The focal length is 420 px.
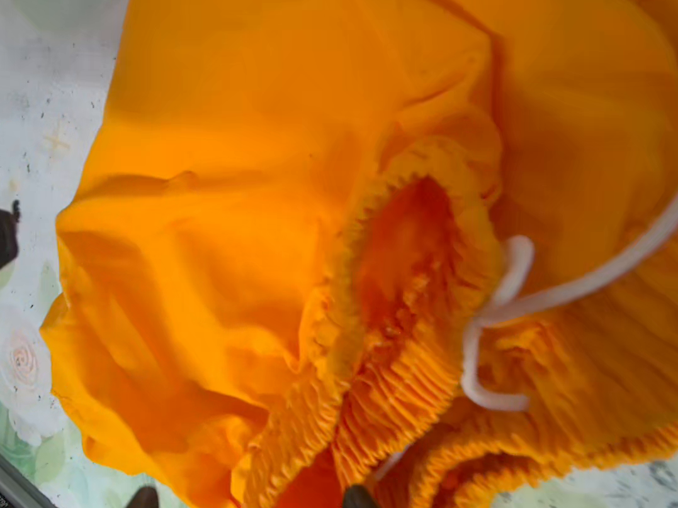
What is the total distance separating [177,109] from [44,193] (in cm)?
18.8

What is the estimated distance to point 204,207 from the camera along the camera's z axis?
7.27 inches

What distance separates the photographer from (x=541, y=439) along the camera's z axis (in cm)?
13.0

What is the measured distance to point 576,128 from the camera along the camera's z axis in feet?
0.453

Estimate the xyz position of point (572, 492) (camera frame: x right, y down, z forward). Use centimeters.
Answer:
(8.8, 8.8, 18.6)

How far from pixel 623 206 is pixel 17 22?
389 mm

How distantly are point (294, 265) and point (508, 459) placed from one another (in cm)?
10.1

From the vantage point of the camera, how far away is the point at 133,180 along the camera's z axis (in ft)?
0.644

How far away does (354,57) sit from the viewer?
0.159m

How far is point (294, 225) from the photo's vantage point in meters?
0.184

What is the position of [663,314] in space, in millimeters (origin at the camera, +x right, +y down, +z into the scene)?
(77, 14, 124)

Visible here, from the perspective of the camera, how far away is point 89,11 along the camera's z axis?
0.854 ft

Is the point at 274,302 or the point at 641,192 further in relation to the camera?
the point at 274,302

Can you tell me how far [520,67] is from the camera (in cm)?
14.6

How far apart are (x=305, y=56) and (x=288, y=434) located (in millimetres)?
127

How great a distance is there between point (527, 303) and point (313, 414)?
0.068 m

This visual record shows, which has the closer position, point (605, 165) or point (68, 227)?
point (605, 165)

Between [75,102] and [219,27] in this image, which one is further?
[75,102]

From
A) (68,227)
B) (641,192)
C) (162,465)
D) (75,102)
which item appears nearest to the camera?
(641,192)

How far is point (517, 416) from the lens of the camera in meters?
0.136

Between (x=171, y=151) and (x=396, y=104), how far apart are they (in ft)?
0.329

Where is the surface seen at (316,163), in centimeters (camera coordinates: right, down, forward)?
(-1.1, -3.4, 17.5)

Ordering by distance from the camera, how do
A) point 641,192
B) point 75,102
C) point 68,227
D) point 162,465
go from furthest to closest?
point 75,102 > point 68,227 > point 162,465 > point 641,192
